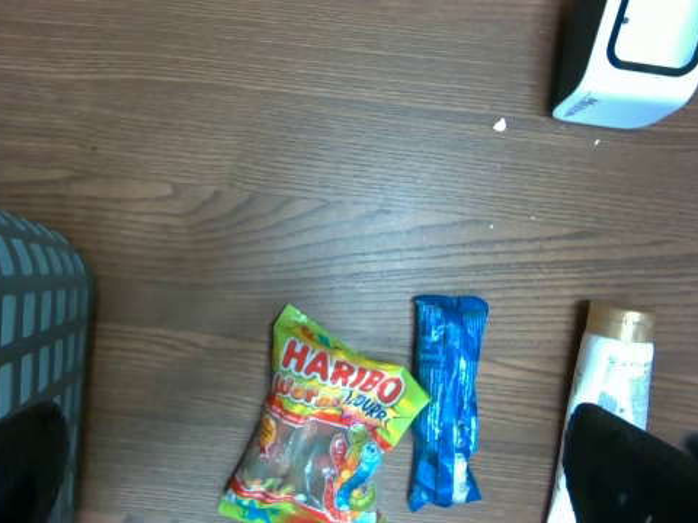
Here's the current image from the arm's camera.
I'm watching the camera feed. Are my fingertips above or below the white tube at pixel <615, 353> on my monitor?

In the photo, the fingertips are below the white tube at pixel <615, 353>.

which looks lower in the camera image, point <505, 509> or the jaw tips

Point <505, 509> is lower in the camera image.

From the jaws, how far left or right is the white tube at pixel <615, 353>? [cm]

Maybe 24.8 centimetres to the right.

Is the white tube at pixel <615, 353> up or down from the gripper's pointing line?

It's down.

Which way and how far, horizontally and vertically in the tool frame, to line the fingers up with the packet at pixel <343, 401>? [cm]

It's 2.8 centimetres to the right and 19.1 centimetres down in the gripper's frame.

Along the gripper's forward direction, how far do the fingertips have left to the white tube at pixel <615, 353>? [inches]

9.4 inches more.

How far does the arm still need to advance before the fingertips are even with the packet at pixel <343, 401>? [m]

0.217 metres more.

